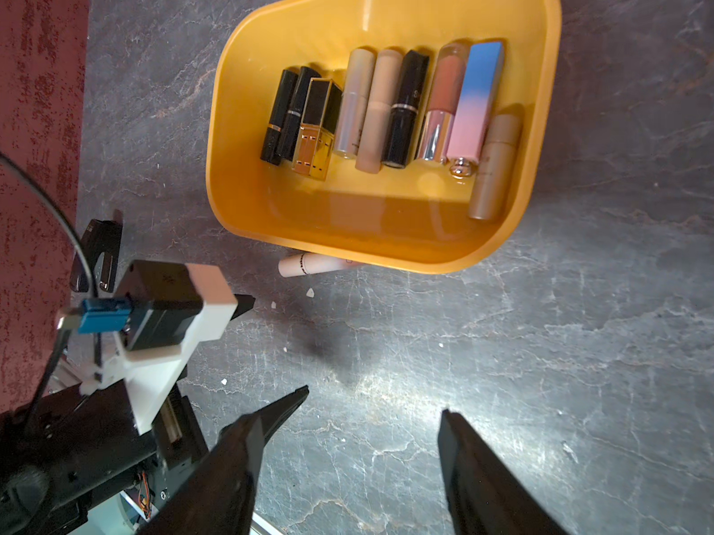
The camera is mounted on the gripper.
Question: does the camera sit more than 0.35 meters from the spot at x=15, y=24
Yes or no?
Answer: yes

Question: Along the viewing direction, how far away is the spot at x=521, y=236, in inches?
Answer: 8.4 inches

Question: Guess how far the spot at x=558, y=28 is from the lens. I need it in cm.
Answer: 14.3 centimeters

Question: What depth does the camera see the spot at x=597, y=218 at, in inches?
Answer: 7.6 inches

